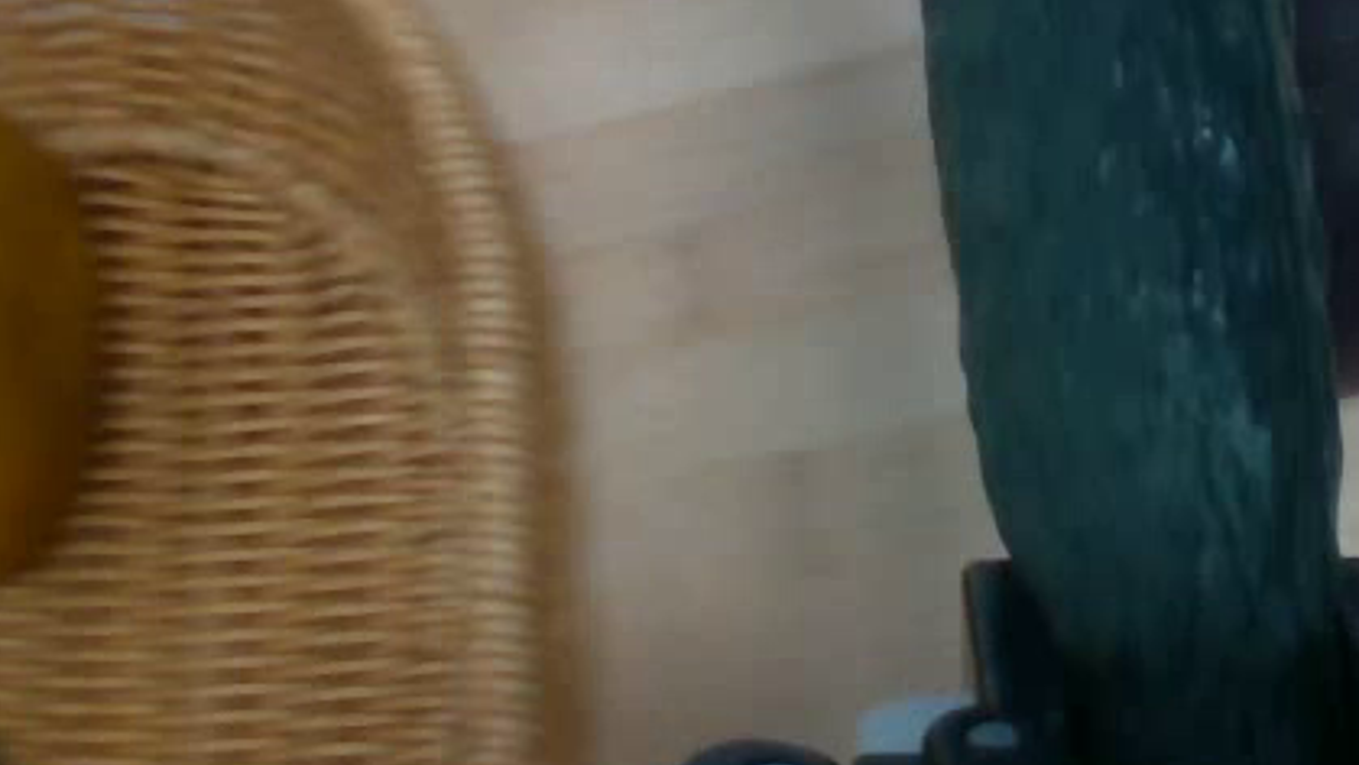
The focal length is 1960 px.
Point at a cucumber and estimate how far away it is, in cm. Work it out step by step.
Position in the image: (1133, 225)
Edges: (960, 343), (1322, 288)
Apparent span = sqrt((1322 - 960)^2 + (343 - 288)^2) = 366 px
Actual span: about 3.3 cm
Distance from the camera = focal length * actual span / apparent span = 1960 * 3.3 / 366 = 17.7 cm
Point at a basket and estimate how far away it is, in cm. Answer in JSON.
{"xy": [254, 701], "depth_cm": 36.4}
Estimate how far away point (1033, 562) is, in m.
0.177
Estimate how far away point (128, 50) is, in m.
0.393
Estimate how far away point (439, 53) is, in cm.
34.7
